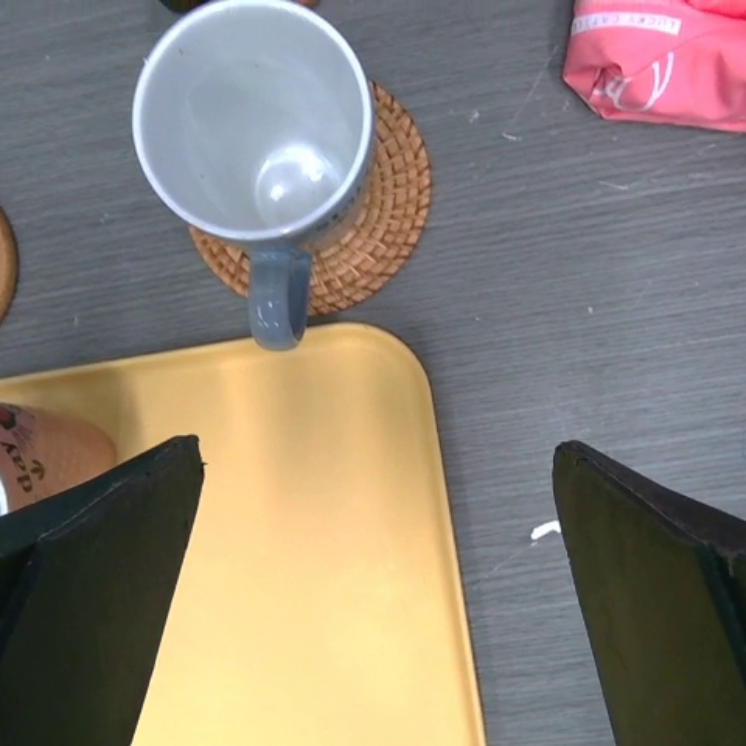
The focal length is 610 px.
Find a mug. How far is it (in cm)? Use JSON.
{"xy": [252, 101], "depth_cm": 21.6}
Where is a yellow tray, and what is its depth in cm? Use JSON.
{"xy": [317, 630], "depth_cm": 26.9}
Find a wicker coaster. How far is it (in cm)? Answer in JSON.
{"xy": [352, 268], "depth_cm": 26.0}
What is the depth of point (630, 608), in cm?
10.3
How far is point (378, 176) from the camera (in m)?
0.257
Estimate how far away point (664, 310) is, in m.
0.256
